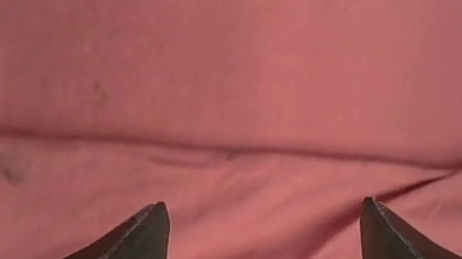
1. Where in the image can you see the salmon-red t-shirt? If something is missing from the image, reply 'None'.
[234, 5]
